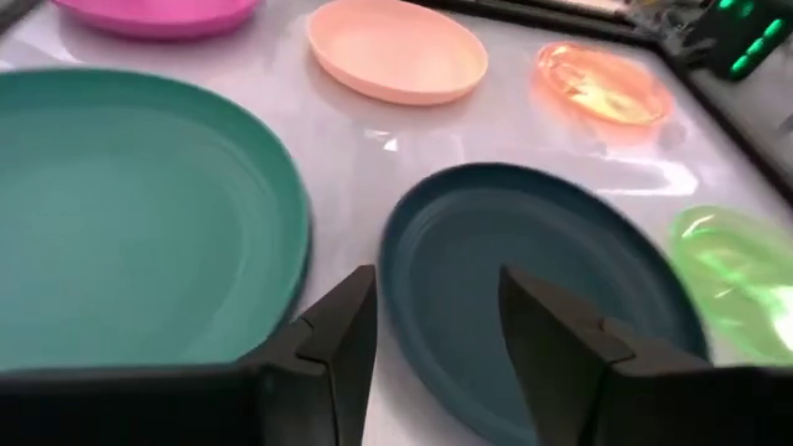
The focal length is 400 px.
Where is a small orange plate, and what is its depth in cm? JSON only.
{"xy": [590, 76], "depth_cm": 48.0}
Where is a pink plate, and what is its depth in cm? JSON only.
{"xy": [144, 26], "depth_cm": 33.8}
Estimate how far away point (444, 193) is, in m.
0.278
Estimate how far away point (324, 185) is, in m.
0.291
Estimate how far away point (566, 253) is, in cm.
28.4
